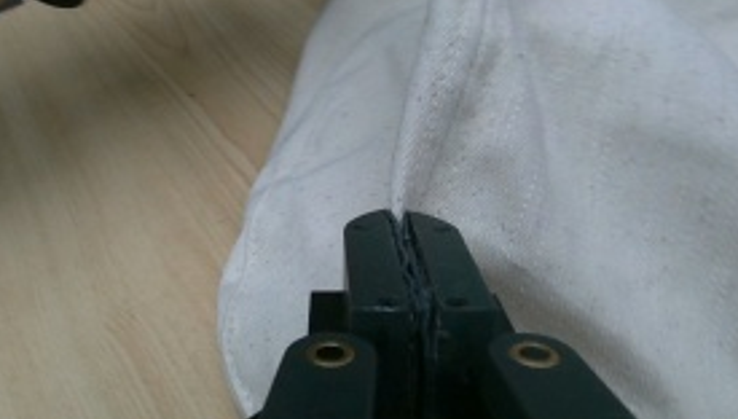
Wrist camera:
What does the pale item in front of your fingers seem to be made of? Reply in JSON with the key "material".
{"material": "fabric"}
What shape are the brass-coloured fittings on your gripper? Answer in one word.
Round
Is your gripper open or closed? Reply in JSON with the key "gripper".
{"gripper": "closed"}
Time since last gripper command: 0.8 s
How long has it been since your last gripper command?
It has been 0.8 s since my last gripper command.
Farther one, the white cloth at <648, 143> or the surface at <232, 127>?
surface at <232, 127>
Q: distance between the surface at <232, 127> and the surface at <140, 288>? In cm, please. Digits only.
6.9
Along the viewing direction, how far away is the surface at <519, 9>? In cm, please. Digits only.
15.5
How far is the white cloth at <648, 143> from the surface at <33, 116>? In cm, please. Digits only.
22.5
